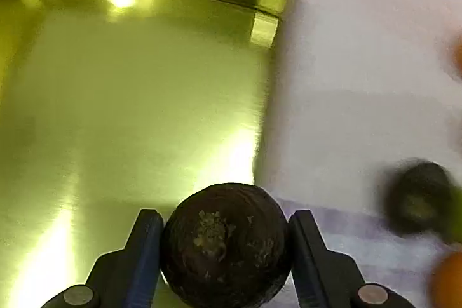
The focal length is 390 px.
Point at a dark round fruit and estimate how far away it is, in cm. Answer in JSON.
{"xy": [227, 252], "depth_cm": 9.8}
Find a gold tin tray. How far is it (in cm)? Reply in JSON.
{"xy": [96, 72], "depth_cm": 19.8}
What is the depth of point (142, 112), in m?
0.194
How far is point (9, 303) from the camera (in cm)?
16.2
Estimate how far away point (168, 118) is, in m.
0.194
